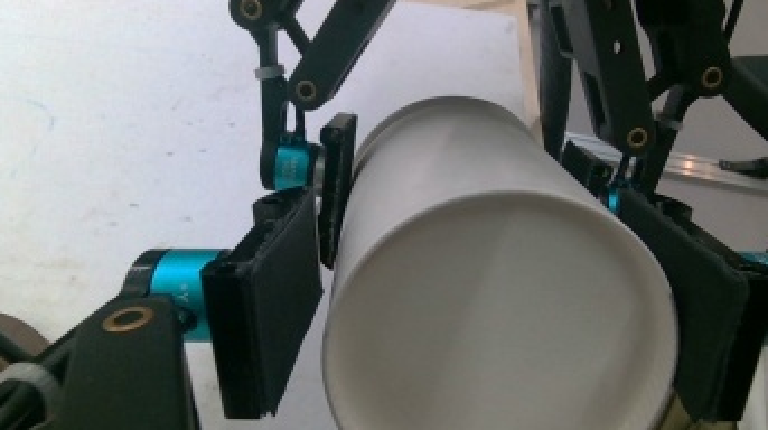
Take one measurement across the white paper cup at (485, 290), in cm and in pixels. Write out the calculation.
Actual span: about 5.0 cm
Endpoints: (334, 290), (668, 290)
Apparent span = 668 - 334 = 334 px
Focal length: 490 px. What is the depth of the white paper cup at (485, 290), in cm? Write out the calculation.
Distance = focal length * actual span / apparent span = 490 * 5.0 / 334 = 7.3 cm
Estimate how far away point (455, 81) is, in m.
0.37
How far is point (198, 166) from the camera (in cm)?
29.2
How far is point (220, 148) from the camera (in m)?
0.30
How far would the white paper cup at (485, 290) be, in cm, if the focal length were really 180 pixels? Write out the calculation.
Distance = focal length * actual span / apparent span = 180 * 5.0 / 334 = 2.7 cm
